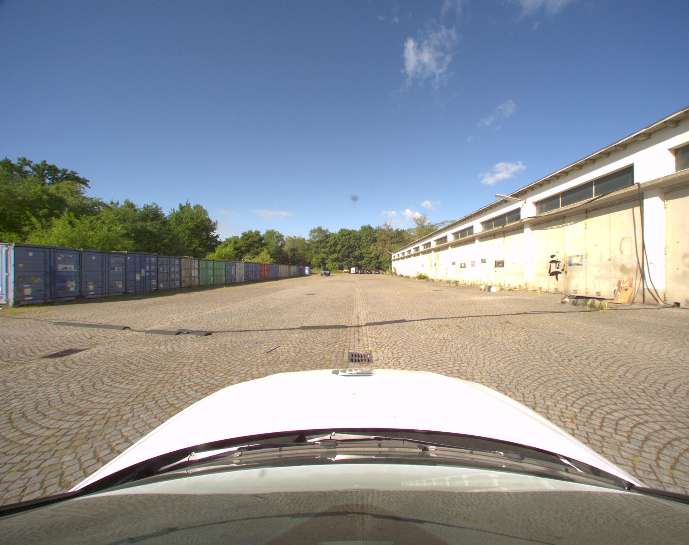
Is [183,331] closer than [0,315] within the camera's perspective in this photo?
Yes

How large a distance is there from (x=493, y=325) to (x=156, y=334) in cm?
846

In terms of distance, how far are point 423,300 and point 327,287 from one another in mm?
12251

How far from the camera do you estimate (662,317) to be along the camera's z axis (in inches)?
257

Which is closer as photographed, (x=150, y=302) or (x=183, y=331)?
(x=183, y=331)

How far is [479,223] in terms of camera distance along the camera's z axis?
1997 cm

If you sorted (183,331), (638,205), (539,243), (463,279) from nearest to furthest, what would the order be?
(183,331)
(638,205)
(539,243)
(463,279)

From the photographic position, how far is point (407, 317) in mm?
8202

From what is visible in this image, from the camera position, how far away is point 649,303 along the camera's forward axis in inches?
331

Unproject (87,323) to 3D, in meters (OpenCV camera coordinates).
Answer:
(-8.10, 1.60, 7.99)

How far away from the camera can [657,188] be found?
27.0 feet

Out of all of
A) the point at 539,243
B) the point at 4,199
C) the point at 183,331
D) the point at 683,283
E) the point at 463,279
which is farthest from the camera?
the point at 4,199

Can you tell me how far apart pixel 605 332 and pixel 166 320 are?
38.8ft

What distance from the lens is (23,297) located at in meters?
10.6

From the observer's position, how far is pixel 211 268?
24912mm

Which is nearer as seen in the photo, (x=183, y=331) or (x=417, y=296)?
(x=183, y=331)

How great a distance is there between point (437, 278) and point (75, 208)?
1837 inches

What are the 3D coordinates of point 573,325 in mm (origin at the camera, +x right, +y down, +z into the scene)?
(5247, 1265, 6031)

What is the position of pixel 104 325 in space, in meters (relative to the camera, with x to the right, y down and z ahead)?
(-7.40, 1.62, 7.80)

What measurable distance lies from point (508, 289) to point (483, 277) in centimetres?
511

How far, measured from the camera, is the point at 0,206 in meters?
26.6

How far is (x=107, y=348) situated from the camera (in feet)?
17.9

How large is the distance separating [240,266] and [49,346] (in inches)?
1058
